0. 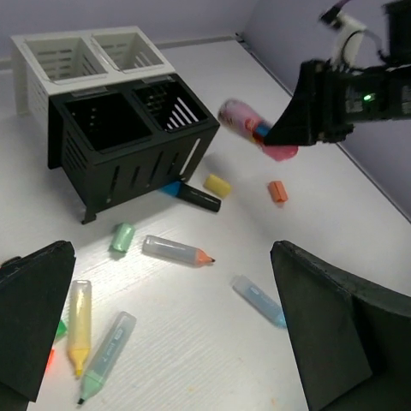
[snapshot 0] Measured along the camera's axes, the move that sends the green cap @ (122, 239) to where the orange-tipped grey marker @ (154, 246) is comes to 4.0 centimetres right, 1.0 centimetres down and 1.8 centimetres forward.
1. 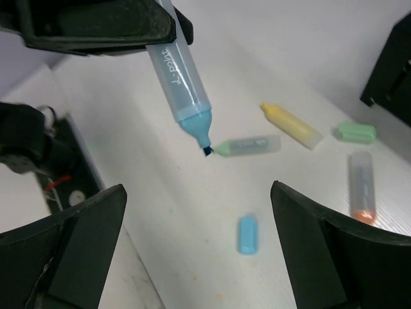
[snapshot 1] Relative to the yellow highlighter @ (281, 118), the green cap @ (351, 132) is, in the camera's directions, 7.9 centimetres right, 2.3 centimetres down and 3.8 centimetres back.
